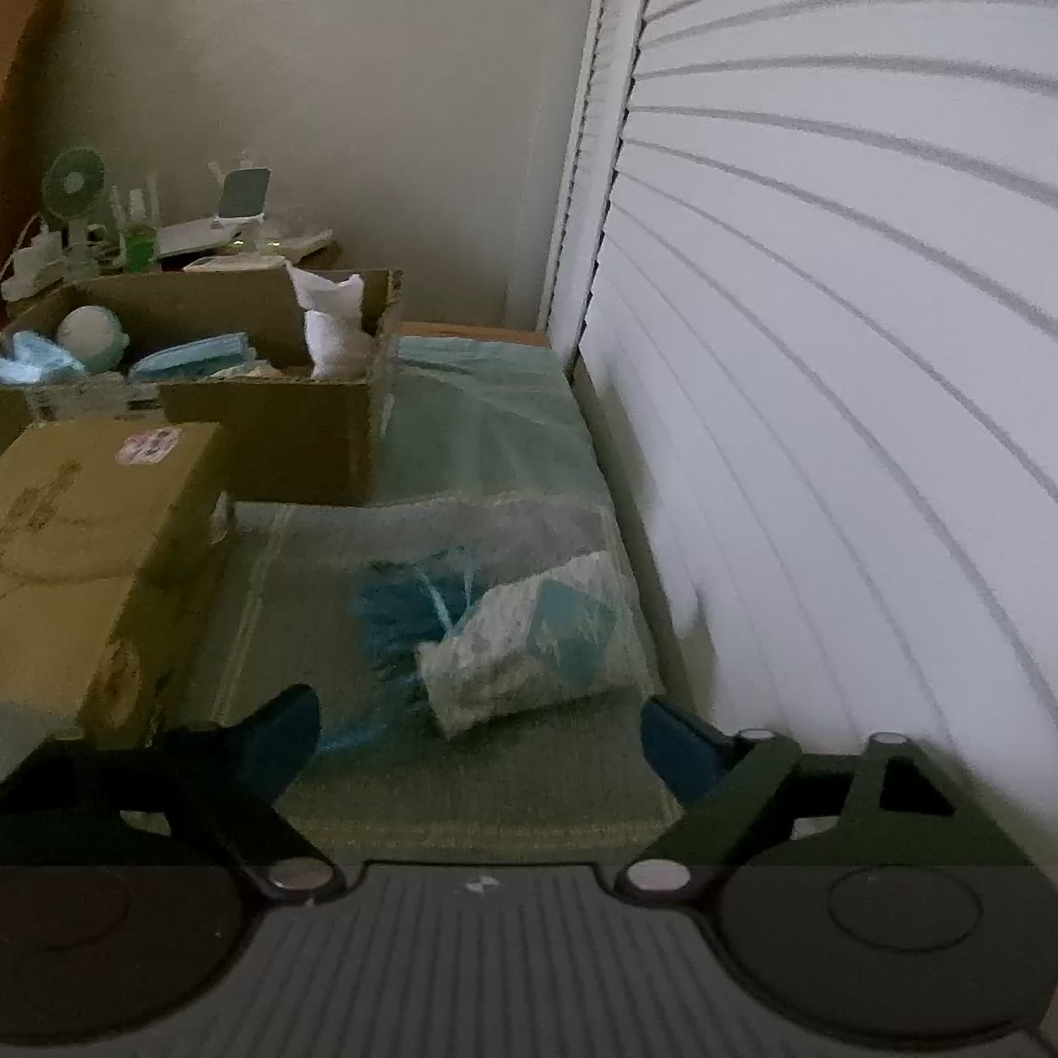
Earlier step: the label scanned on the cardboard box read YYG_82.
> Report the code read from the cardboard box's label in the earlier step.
YYG_82
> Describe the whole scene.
A gripper faces a surface covered with greenish and greyish cloth, where a white-and-teal item lies against something dark blue. Cardboard boxes are on the left, one open and holding various items, with a small fan and other things behind them. White slatted panels run along the right side.
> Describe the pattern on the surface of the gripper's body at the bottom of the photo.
Parallel ridges or stripes
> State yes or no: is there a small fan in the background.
Yes
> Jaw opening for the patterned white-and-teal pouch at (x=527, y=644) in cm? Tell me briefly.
Probably around 4.1 cm.
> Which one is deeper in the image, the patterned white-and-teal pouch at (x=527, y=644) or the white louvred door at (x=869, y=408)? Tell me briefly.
I think the patterned white-and-teal pouch.
